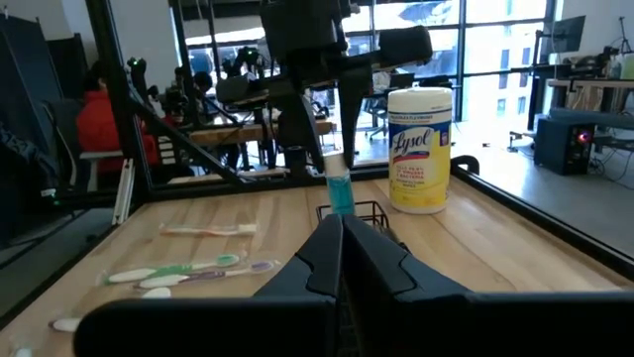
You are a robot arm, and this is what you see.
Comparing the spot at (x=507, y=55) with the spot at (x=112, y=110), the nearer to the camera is the spot at (x=112, y=110).
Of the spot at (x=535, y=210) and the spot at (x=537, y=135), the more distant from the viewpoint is the spot at (x=537, y=135).
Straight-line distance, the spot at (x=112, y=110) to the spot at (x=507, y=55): 5.19 metres.
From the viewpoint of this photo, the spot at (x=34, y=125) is 2.79 metres away.
